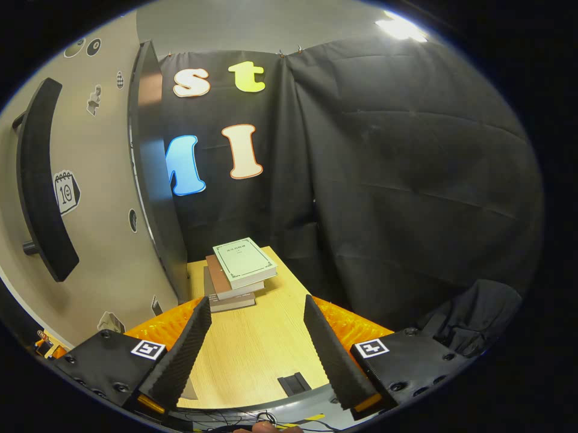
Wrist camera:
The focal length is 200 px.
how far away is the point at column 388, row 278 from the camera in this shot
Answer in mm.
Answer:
725 mm
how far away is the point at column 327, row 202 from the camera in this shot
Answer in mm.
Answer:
845 mm
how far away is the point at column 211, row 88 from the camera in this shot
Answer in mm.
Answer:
642 mm
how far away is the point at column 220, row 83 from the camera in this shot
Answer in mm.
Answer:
657 mm
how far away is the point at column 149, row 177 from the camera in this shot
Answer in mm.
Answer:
307 mm
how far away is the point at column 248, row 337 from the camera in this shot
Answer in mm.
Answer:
453 mm
